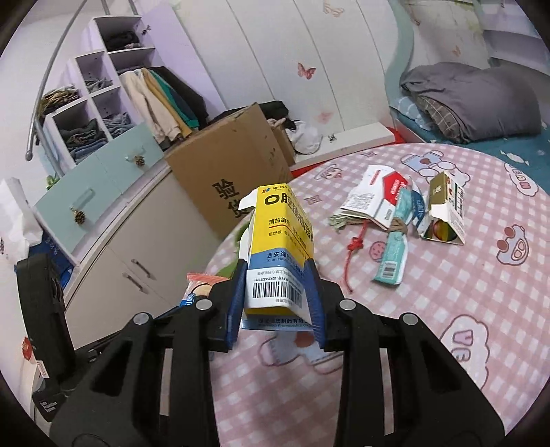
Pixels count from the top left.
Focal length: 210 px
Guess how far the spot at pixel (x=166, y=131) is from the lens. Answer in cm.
98.2 centimetres.
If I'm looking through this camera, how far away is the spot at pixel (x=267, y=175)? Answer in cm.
90.9 centimetres.
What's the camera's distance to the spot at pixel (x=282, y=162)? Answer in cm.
110.2 centimetres.
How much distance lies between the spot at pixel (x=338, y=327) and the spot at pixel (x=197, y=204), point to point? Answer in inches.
42.5 inches.
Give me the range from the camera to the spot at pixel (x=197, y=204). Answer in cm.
105.4 centimetres.
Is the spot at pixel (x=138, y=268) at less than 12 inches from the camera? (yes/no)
No.
